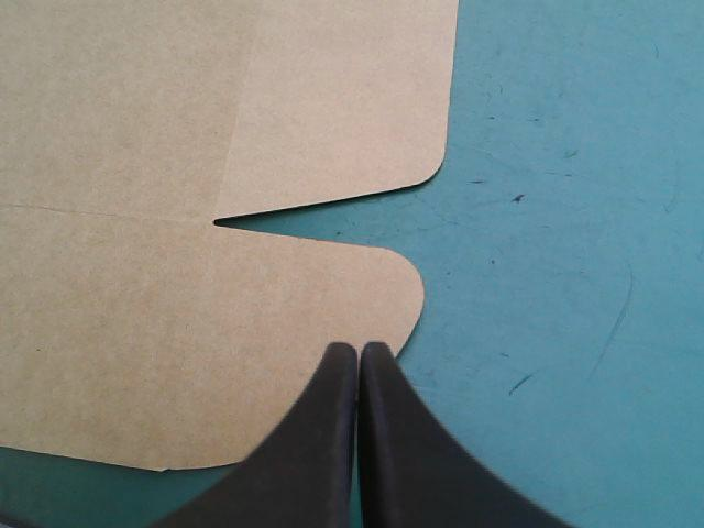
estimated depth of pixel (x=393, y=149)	25.1 centimeters
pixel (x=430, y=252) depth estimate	23.1 centimeters
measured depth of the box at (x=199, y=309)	22.7 centimeters
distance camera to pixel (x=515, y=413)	20.6 centimeters
